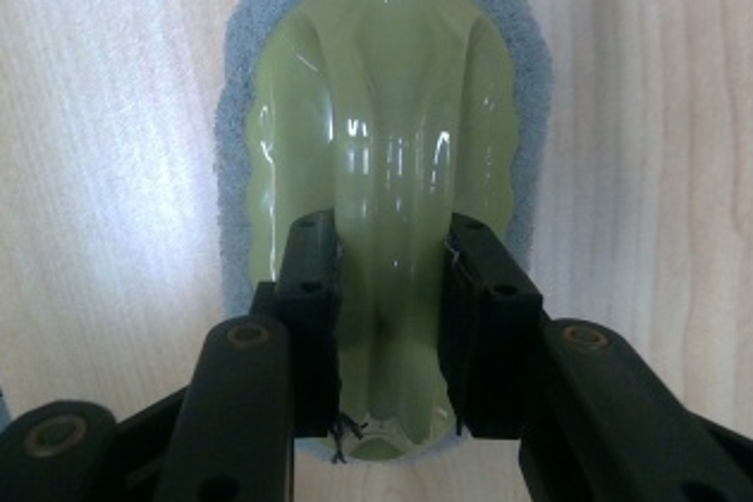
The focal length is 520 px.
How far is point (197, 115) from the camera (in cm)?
15.6
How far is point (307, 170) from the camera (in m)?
0.10
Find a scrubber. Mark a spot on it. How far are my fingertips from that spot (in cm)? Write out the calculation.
Where the fingertips would meet: pixel (374, 261), depth ~ 11.2 cm
Scrubber: pixel (386, 101), depth ~ 8.7 cm
Ahead = object depth - fingertip depth = 8.7 - 11.2 = -2.5 cm
Right of the fingertips ~ 0.0 cm
Down from the fingertips ~ -2.8 cm
Straight-line distance = sqrt(ahead**2 + right**2 + down**2) = sqrt((-2.5)**2 + 0.0**2 + (-2.8)**2) = 3.8 cm
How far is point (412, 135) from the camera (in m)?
0.09
